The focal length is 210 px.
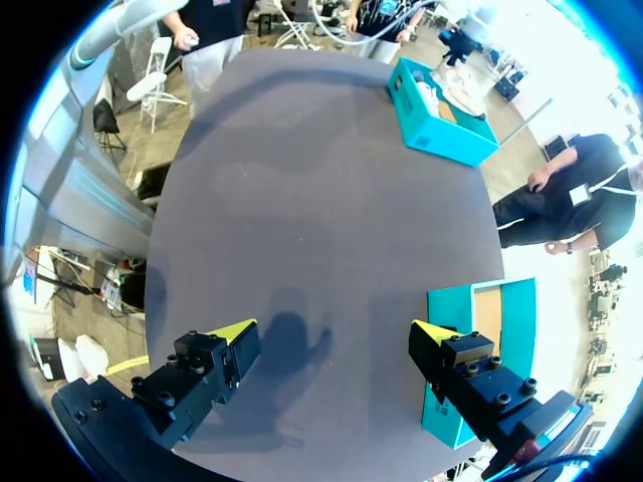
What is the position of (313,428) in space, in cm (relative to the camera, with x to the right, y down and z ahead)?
(-4.6, 38.6, 32.4)

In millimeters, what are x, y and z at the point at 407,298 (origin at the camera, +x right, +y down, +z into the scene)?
(157, 113, 434)

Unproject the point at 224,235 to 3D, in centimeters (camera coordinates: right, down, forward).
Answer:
(-22.7, -2.3, 39.1)

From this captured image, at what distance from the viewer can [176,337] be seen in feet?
1.040

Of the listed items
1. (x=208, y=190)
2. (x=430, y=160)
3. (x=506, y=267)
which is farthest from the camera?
(x=506, y=267)

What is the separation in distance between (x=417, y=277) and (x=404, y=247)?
75mm

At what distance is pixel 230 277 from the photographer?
0.375m

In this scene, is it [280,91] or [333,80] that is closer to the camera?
[280,91]

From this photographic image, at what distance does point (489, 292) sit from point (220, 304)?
2.215ft

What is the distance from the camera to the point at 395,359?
39.6 centimetres

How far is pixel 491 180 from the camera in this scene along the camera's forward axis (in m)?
1.780

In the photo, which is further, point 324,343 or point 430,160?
point 430,160

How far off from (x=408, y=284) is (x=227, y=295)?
0.378m

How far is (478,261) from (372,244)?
0.336m

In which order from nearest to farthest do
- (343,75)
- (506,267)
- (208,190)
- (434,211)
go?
(208,190), (434,211), (343,75), (506,267)

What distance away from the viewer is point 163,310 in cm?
32.2

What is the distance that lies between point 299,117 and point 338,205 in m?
0.288

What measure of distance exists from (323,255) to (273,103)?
471 millimetres

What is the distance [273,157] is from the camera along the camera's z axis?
454mm

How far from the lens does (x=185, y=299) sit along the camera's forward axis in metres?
0.342

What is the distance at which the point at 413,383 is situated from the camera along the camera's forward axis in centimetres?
38.8

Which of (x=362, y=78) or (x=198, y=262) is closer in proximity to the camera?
(x=198, y=262)

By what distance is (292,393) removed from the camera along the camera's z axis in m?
0.341
